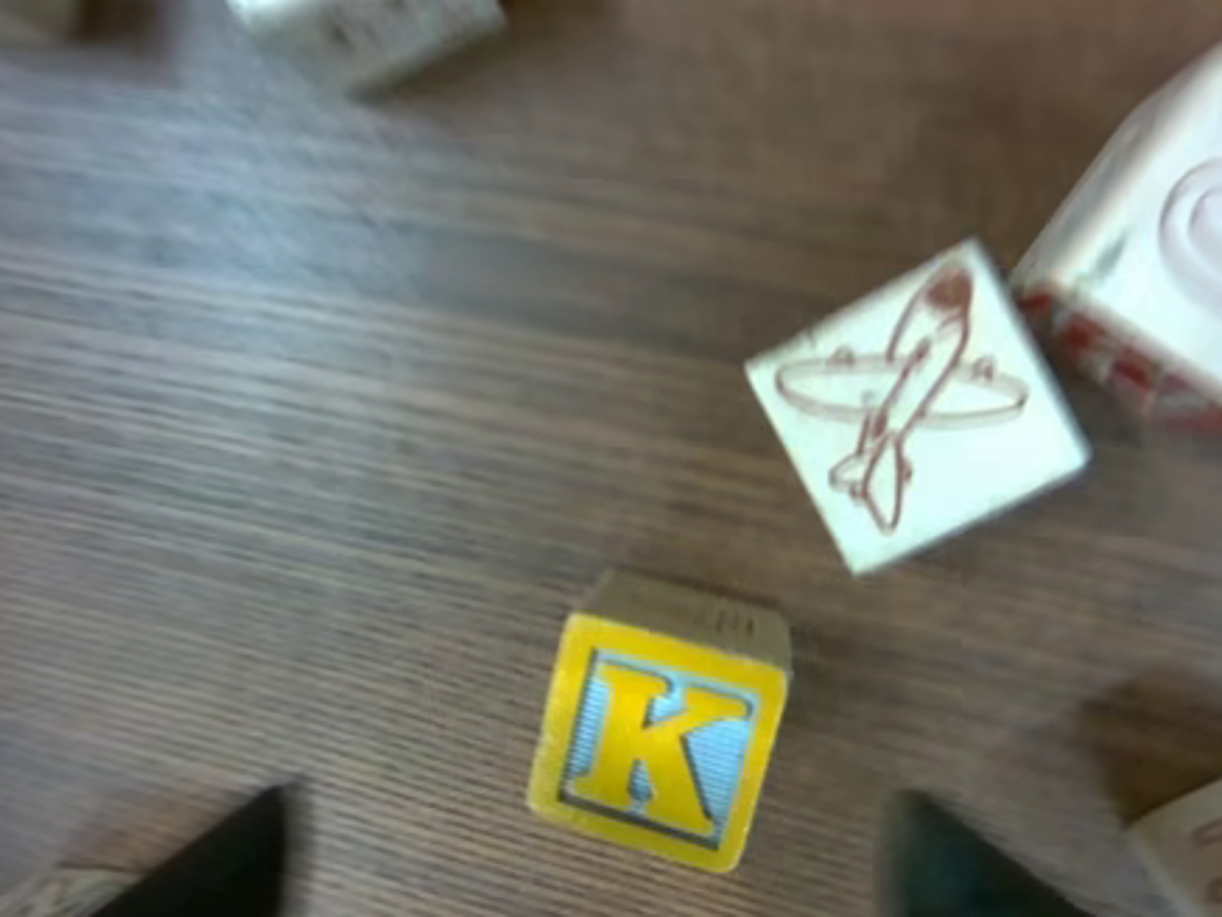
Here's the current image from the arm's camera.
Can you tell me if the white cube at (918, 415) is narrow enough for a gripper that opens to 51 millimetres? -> Yes.
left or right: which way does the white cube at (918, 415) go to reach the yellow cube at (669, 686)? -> Left.
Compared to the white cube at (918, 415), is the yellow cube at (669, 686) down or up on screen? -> Down.
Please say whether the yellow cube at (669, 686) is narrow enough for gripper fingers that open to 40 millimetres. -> Yes.
